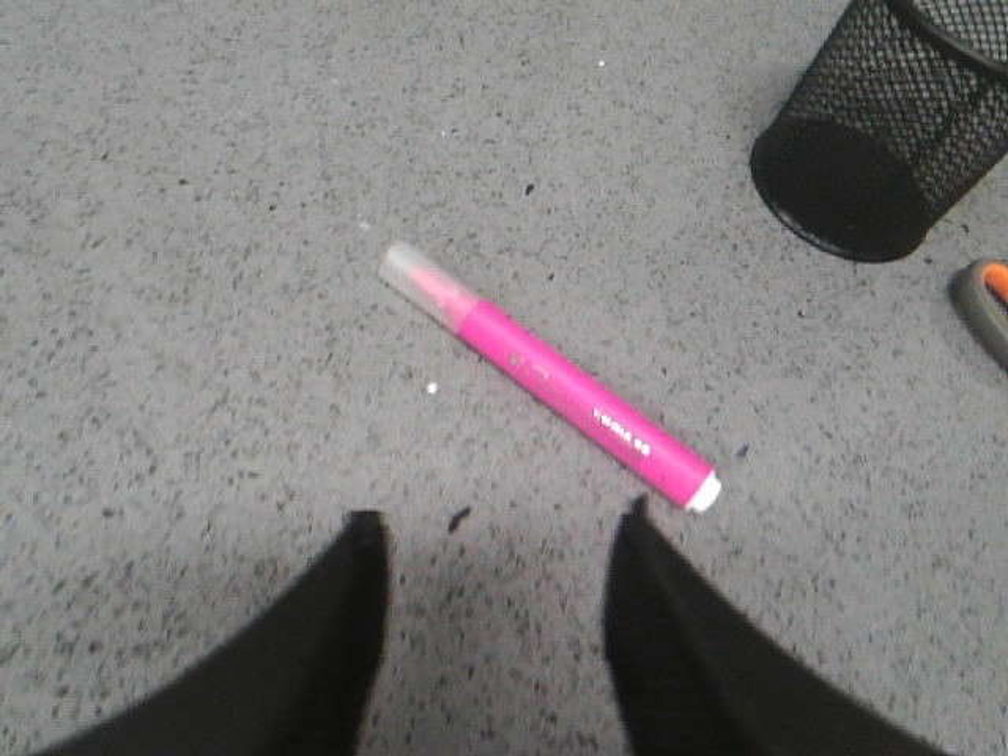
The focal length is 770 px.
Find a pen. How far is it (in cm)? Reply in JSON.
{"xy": [547, 377], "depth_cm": 24.9}
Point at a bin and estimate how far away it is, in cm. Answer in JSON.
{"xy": [878, 133], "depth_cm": 28.6}
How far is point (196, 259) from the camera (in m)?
0.260
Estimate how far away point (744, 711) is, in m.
0.068
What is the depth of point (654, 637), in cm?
9.0
